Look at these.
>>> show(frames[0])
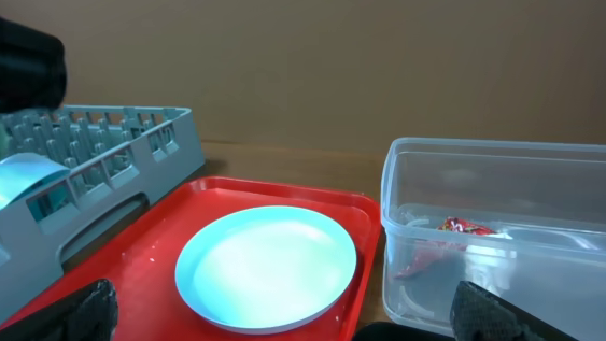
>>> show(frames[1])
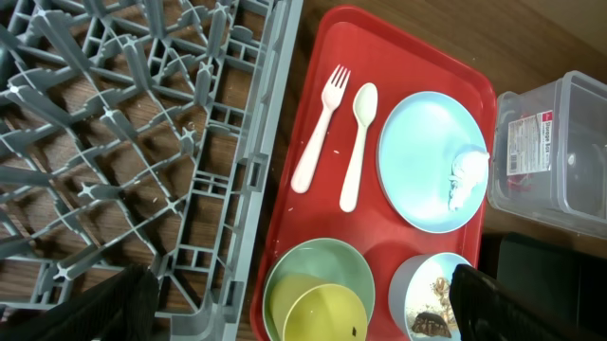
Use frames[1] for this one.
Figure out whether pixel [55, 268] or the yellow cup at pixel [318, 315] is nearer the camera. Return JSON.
{"result": "pixel [55, 268]"}
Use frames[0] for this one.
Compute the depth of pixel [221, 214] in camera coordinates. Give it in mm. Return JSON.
{"result_mm": 471}
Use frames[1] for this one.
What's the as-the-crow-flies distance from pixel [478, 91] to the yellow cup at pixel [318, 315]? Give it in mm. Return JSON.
{"result_mm": 394}
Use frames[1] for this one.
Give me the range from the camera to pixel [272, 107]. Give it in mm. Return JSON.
{"result_mm": 241}
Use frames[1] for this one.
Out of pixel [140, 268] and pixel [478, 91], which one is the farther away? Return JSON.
{"result": "pixel [478, 91]"}
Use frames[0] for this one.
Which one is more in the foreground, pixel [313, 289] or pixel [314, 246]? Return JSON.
{"result": "pixel [313, 289]"}
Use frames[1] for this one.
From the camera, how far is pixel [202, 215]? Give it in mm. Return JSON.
{"result_mm": 307}
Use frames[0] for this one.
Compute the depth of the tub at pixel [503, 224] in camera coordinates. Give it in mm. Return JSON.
{"result_mm": 410}
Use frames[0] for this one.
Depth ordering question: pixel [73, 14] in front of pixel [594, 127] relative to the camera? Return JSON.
{"result": false}
